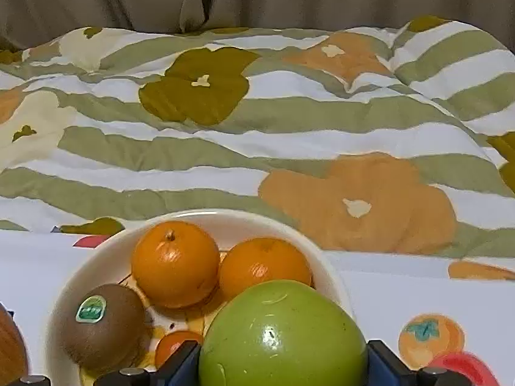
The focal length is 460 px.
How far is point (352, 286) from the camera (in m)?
0.33
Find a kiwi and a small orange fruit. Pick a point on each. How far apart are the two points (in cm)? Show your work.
Kiwi: at (104, 336), depth ~ 25.6 cm
Small orange fruit: at (175, 259), depth ~ 28.6 cm
Difference across the image ~ 6.0 cm
Depth difference = 28.6 - 25.6 = 3.0 cm
Distance = sqrt(difference across the image**2 + depth difference**2) = sqrt(6.0**2 + 3.0**2) = 6.7 cm
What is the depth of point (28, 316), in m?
0.32
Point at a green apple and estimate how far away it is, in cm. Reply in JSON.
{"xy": [284, 358], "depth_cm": 11.5}
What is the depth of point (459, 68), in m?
0.86
